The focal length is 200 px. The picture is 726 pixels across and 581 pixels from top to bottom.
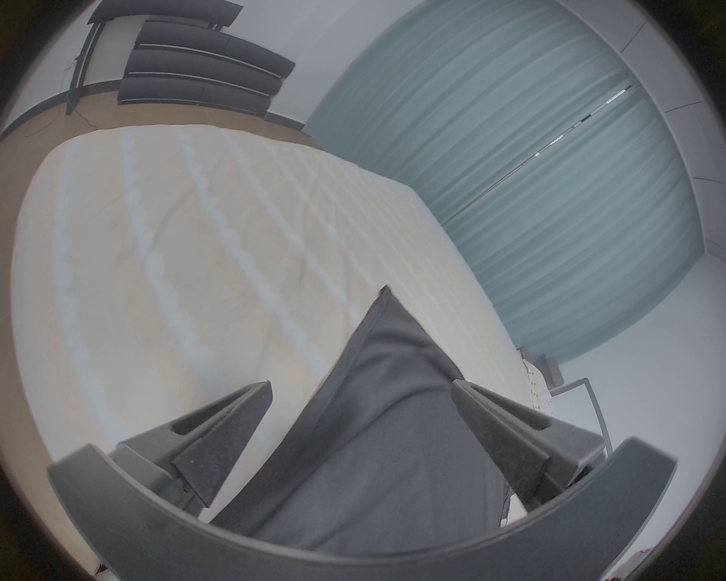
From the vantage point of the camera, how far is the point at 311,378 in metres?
0.16

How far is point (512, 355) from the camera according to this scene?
3.065 ft

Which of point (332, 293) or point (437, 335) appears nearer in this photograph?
point (332, 293)

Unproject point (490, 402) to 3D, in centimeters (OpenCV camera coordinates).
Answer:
(5.2, 4.6, 6.4)

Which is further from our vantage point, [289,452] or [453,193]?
[453,193]

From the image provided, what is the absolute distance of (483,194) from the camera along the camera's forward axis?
117.5 cm

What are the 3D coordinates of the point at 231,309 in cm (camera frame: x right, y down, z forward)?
(-10.8, 1.6, 14.3)

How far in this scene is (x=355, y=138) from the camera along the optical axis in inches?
58.25

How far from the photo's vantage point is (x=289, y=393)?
0.469ft

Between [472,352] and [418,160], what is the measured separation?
1447 millimetres

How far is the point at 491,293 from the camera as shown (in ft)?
4.55

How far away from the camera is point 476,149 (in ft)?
3.55

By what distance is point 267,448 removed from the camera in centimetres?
11.0

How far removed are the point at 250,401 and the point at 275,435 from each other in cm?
7.6

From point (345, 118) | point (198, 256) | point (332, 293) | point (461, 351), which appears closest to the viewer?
point (198, 256)

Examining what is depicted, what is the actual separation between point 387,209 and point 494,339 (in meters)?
0.68

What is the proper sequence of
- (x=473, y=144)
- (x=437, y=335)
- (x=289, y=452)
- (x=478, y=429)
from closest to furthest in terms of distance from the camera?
(x=478, y=429) → (x=289, y=452) → (x=437, y=335) → (x=473, y=144)

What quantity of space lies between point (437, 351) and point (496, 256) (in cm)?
135.3

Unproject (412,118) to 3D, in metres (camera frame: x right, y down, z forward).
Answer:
(0.389, -1.346, 1.199)

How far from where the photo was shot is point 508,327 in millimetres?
1418

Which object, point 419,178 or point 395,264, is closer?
point 395,264

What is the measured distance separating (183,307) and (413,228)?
63.7cm

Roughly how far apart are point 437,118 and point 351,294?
1656mm
